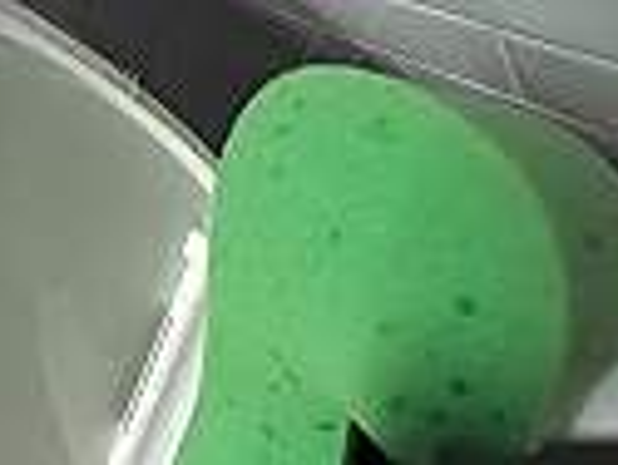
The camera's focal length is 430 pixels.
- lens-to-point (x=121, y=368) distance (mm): 278
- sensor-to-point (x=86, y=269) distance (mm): 249
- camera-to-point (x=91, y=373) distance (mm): 270
